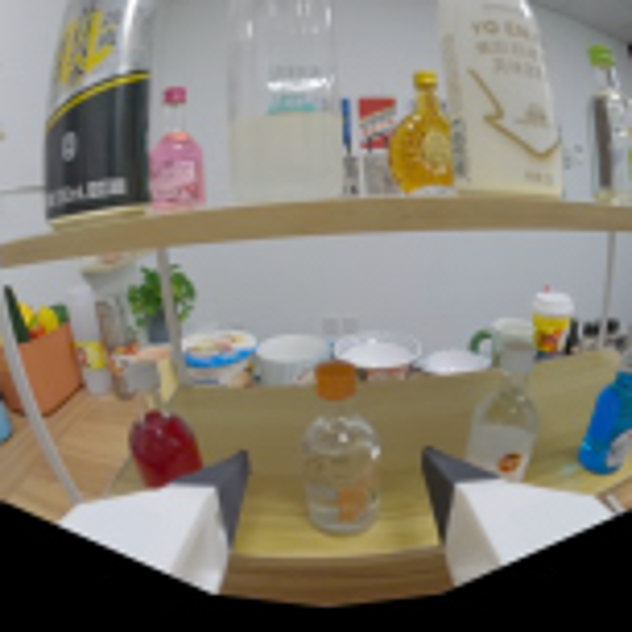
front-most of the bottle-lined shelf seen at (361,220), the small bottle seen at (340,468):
bottle-lined shelf
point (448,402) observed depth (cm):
29.2
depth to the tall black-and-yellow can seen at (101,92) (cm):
10.7
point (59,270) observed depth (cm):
102.3
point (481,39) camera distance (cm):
10.2
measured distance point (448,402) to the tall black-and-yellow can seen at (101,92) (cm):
32.1
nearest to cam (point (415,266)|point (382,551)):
point (382,551)
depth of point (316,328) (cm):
207.8
